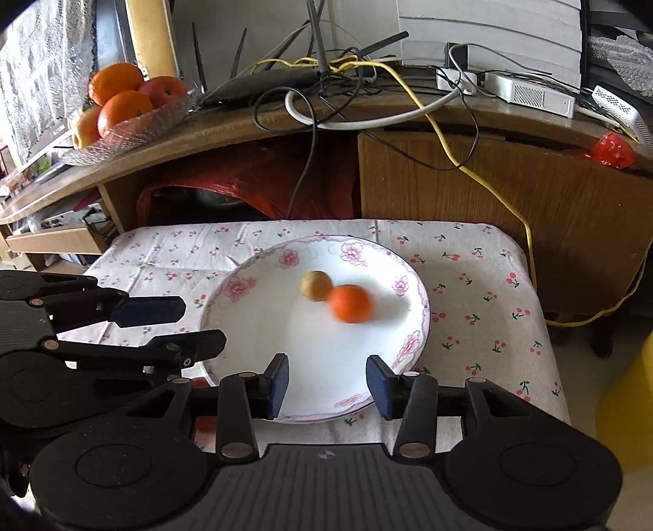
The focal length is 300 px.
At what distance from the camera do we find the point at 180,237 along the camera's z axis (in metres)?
0.379

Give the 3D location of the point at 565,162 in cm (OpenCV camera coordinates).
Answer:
(25.5, -13.3, 23.3)

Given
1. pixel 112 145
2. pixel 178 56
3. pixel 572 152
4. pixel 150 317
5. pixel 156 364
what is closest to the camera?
pixel 156 364

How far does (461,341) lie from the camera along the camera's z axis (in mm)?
223

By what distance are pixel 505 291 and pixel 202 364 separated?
265 millimetres

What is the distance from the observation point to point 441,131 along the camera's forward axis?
0.265 m

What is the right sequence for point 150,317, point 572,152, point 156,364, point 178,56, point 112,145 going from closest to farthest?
point 156,364 → point 150,317 → point 572,152 → point 112,145 → point 178,56

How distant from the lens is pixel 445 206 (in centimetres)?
31.6

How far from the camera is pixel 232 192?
0.383m

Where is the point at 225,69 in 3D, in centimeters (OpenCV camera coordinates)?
(-23.3, -48.4, 52.4)

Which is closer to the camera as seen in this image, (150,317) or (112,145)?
(150,317)

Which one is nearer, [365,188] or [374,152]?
[374,152]

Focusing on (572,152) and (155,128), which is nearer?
(572,152)

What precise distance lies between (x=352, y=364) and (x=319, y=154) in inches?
14.76

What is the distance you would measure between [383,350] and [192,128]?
0.341 meters

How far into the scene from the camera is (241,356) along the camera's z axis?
0.760 feet

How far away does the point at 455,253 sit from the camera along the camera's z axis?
290 millimetres

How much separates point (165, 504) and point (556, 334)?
0.641m

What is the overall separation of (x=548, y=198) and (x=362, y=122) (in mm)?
223

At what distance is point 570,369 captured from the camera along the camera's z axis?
16.47 inches

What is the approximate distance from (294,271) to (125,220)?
1.170 feet

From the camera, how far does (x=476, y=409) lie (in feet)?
0.218

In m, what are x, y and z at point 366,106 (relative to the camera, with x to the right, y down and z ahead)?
(0.036, -0.177, 0.262)
